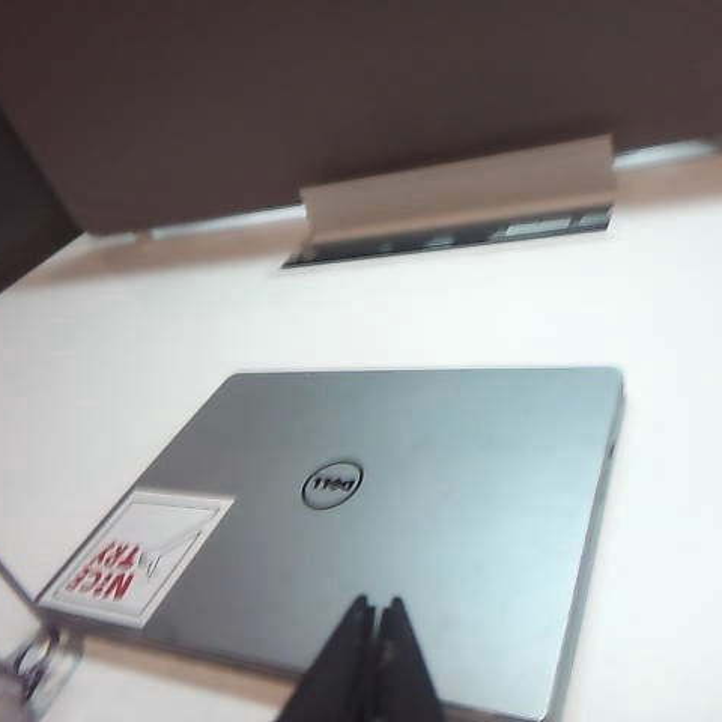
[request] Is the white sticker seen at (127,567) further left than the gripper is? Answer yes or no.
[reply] yes
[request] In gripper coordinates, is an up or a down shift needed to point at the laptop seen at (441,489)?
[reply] down
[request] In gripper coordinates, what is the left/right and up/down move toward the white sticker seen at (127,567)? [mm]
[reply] 187 mm to the left, then 242 mm down
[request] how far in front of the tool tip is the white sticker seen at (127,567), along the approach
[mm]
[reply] about 221 mm
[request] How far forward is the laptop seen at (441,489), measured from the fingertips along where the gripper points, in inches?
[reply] about 9.1 in
